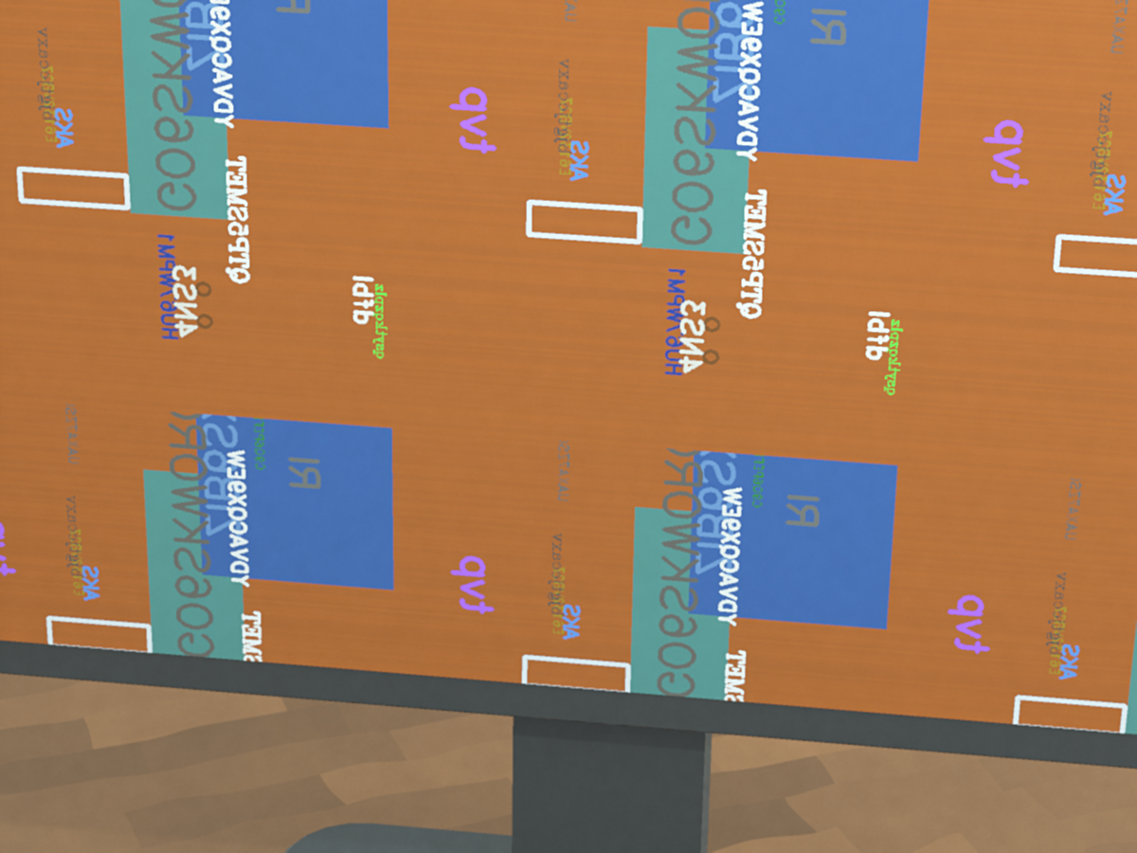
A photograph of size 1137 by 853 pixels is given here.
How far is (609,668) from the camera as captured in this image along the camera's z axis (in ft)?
2.90

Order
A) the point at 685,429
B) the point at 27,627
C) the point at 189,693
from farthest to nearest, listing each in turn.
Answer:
1. the point at 189,693
2. the point at 27,627
3. the point at 685,429

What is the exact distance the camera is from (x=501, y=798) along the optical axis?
1.06 meters

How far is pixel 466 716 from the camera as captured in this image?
1102 millimetres

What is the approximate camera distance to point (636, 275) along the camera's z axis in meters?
0.83

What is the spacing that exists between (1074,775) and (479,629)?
0.913ft

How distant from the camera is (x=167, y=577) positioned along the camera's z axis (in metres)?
0.89

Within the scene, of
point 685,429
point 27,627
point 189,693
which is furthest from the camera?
point 189,693

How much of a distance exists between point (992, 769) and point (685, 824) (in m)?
0.20

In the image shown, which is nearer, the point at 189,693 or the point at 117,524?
the point at 117,524

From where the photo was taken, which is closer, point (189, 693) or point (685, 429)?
point (685, 429)

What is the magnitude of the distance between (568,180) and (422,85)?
0.04m

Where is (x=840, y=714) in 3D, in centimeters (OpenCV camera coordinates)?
(7.5, 7.9, 88.1)

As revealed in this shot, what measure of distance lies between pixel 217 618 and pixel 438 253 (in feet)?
0.43

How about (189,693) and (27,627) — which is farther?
(189,693)

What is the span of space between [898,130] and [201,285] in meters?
0.19

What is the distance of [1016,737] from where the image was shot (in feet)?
2.88

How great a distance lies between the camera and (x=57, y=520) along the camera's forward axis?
2.912 ft

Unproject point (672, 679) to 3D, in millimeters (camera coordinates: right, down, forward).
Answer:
(29, 70, 883)

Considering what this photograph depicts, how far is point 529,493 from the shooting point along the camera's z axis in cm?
86.3

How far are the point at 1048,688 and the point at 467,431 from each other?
0.567 ft

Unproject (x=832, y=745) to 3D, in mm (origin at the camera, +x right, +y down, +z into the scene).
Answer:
(90, 109, 1088)

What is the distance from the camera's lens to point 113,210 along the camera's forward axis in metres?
0.84
